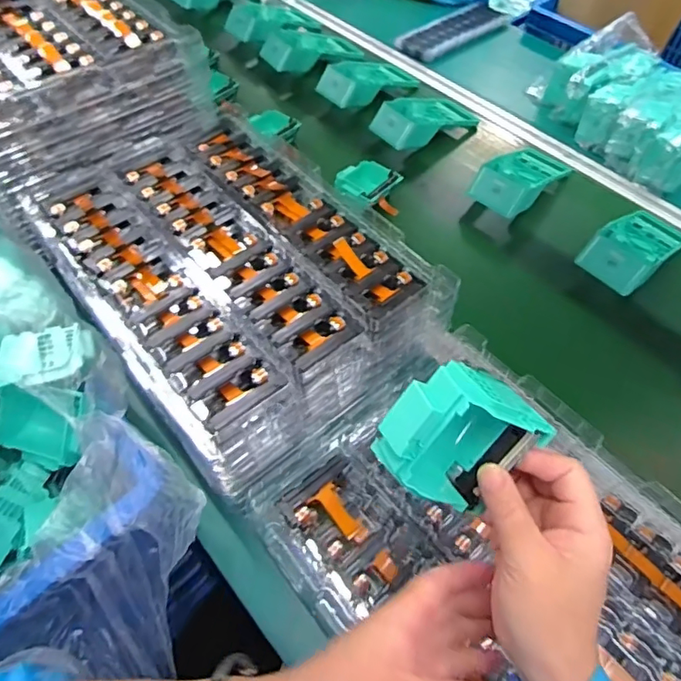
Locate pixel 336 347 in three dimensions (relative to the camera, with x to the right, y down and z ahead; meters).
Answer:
(-0.003, 0.005, 0.441)

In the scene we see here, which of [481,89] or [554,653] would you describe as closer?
[554,653]

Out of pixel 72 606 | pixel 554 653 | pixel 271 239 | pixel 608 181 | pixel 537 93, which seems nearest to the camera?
pixel 554 653

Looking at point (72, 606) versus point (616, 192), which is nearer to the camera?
point (72, 606)

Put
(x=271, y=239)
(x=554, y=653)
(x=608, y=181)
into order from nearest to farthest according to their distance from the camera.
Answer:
1. (x=554, y=653)
2. (x=271, y=239)
3. (x=608, y=181)

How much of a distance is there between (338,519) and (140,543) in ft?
0.523

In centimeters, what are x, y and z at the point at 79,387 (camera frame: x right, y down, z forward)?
(-21.0, 3.8, 42.7)

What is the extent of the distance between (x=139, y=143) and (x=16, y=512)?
40.5 cm

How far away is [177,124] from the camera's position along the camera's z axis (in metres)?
0.624

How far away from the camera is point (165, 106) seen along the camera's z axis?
0.607 m

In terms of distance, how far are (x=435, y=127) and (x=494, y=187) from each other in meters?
0.176

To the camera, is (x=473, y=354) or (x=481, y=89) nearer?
(x=473, y=354)

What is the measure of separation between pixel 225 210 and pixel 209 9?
0.804 metres

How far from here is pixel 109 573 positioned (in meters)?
0.420

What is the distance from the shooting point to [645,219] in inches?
28.74

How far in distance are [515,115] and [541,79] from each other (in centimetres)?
11.3

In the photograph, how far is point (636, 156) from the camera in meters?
0.797

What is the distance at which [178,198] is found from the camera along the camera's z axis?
549 millimetres

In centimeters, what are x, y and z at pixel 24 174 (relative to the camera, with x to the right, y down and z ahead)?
(-34.0, -17.9, 56.1)

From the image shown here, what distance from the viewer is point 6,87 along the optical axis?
0.519 m

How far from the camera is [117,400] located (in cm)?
46.1

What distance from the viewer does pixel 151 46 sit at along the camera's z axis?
56.4 centimetres

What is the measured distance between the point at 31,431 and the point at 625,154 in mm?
893
